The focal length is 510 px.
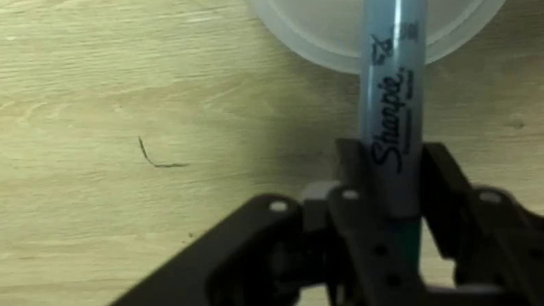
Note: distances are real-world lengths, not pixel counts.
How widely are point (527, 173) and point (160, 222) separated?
26.6cm

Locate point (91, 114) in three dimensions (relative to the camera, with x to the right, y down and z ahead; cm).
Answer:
(-11.9, -2.5, 33.6)

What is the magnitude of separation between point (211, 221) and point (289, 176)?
0.073m

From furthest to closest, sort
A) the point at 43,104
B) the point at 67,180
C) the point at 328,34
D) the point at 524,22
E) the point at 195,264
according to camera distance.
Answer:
the point at 67,180 > the point at 43,104 > the point at 524,22 > the point at 328,34 > the point at 195,264

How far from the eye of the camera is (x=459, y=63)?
30.1cm

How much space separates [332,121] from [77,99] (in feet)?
0.546

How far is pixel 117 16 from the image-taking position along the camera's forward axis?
0.296 meters

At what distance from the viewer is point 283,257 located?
119 mm

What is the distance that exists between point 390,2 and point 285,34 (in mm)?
91

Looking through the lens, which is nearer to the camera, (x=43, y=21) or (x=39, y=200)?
(x=43, y=21)

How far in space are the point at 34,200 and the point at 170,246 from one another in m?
0.105

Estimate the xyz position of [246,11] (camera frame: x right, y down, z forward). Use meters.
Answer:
(-0.015, -0.082, 0.289)

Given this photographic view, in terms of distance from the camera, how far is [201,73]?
0.313m

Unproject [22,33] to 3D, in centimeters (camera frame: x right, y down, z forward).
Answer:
(-15.0, -7.2, 30.7)

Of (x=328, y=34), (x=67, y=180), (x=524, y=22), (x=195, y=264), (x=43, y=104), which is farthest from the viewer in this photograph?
(x=67, y=180)

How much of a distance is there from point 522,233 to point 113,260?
0.365 meters

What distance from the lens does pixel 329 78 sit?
0.311 m

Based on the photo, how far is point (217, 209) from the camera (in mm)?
376

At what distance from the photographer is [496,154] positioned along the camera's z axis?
0.337m

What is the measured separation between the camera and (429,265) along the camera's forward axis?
1.303 feet

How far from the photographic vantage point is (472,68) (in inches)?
11.89

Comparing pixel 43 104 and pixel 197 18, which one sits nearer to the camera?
pixel 197 18

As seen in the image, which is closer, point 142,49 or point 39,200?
point 142,49
